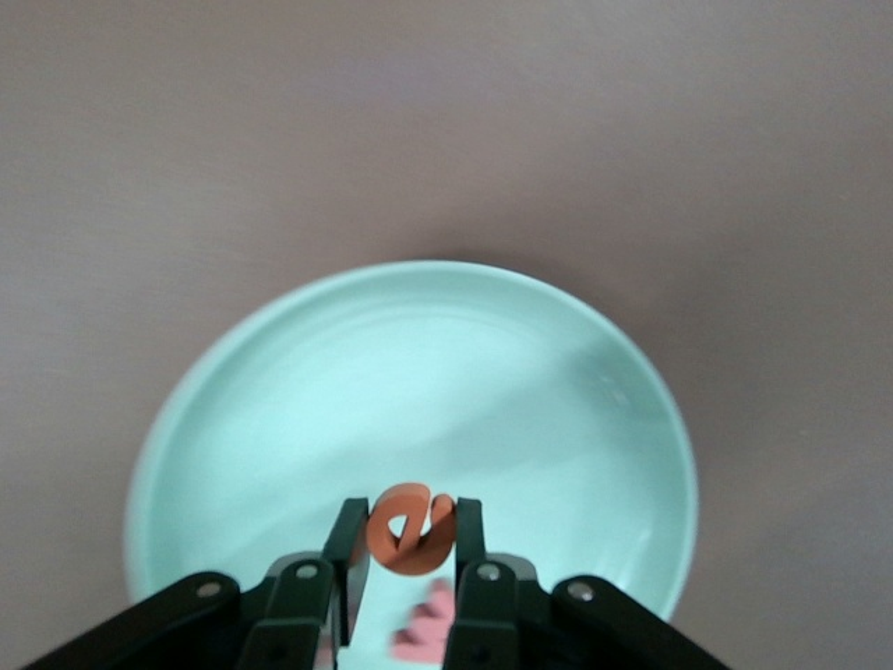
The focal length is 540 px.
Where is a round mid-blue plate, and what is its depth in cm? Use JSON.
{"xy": [469, 380], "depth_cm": 19.9}
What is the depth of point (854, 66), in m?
0.206
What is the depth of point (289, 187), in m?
0.187
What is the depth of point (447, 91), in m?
0.189
